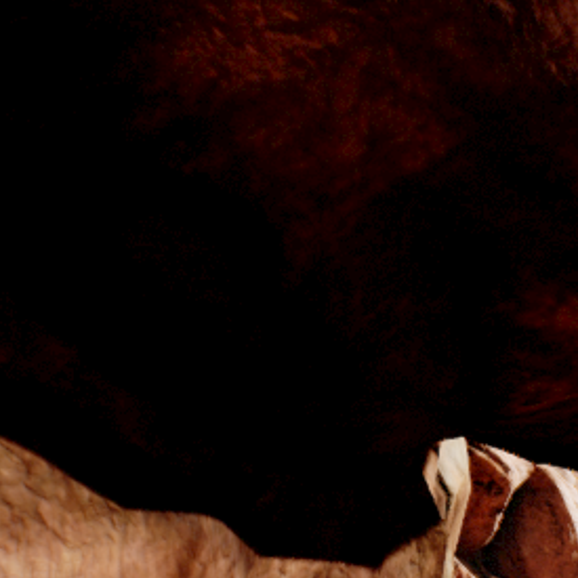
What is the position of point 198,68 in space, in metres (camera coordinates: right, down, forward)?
(-0.24, -0.60, 2.12)

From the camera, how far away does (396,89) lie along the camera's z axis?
2331mm

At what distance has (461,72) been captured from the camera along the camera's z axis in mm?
2353

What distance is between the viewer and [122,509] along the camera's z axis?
2.47 meters

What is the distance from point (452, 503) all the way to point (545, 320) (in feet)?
13.5

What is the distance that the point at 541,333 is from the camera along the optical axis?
2.90 metres

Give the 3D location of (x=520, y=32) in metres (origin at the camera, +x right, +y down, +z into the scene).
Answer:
(0.80, -0.84, 2.37)

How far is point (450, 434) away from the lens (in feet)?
12.8

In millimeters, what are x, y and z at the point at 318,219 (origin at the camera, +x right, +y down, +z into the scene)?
(119, -223, 2442)

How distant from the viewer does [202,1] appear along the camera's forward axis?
6.76 feet

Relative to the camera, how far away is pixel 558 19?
241 cm

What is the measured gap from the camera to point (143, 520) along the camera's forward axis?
2.52 metres

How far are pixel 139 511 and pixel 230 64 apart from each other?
5.19 ft

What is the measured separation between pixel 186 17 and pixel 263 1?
0.23 m

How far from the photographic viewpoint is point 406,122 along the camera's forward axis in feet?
7.72

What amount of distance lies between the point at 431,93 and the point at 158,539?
190 cm
